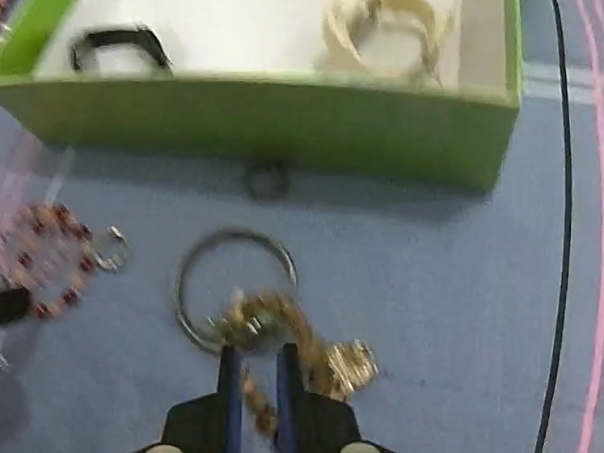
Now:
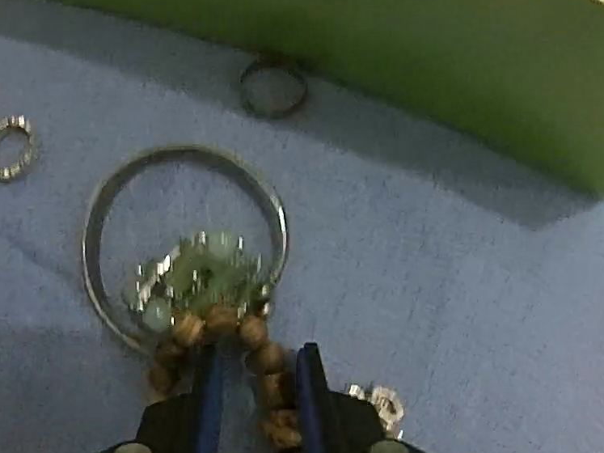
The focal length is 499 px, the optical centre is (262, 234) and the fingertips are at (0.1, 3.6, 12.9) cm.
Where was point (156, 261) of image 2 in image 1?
[225, 305]
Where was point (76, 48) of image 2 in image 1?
[137, 180]
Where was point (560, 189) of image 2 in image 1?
[459, 194]
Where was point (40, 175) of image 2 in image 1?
[134, 262]
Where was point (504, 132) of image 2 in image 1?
[408, 171]
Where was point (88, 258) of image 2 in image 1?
[180, 309]
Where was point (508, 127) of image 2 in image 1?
[408, 168]
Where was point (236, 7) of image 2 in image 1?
[231, 138]
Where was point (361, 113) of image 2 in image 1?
[322, 183]
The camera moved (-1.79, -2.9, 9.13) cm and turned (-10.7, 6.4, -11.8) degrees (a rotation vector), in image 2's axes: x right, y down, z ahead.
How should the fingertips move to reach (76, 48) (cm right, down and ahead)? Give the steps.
Same point in image 1: (137, 180)
Lens distortion: too large to triangulate
Estimated depth ≈ 16.3 cm
Right of the camera ≈ -6.8 cm
Down from the camera ≈ -6.7 cm
From the fingertips = (right, down, depth) - fingertips = (-6.8, -6.7, 16.3) - (0.1, 3.6, 12.9) = (-6.9, -10.3, 3.4) cm
If I closed now, would that point be between the fingertips? no
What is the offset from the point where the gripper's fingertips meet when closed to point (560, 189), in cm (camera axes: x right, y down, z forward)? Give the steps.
Same point in image 1: (459, 194)
Lens distortion: too large to triangulate
Estimated depth ≈ 13.6 cm
Right of the camera ≈ 9.4 cm
Down from the camera ≈ -1.4 cm
From the fingertips = (right, down, depth) - fingertips = (9.4, -1.4, 13.6) - (0.1, 3.6, 12.9) = (9.3, -5.0, 0.7) cm
If I closed now, would that point be between the fingertips? no
